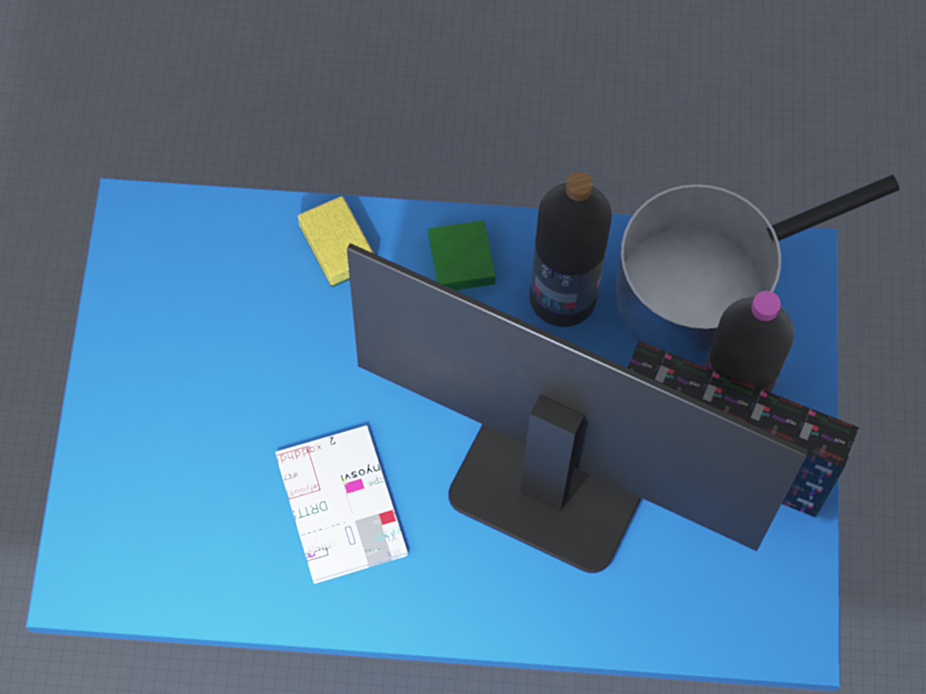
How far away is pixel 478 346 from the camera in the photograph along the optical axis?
2098 millimetres

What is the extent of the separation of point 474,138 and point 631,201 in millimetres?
316

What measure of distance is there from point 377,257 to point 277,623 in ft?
1.75

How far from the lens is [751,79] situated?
142.33 inches

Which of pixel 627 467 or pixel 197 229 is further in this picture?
pixel 197 229

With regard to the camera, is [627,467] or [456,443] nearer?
[627,467]

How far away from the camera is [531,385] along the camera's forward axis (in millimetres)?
2125

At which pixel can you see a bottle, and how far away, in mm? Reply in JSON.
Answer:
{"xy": [570, 251], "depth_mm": 2272}

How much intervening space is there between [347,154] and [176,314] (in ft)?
3.68

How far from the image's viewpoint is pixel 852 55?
11.938 feet

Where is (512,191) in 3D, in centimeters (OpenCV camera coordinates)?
(9.1, -28.6, 351.4)

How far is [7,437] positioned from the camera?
3.31m

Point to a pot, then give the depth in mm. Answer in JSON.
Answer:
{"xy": [706, 260], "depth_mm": 2510}

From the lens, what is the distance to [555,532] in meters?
2.35

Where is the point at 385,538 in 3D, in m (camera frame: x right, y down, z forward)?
(-0.095, 0.234, 2.342)

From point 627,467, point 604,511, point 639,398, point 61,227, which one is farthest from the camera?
point 61,227

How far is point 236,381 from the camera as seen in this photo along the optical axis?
7.998 feet

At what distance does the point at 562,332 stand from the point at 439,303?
1.491 feet

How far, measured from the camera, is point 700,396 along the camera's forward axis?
2.24m
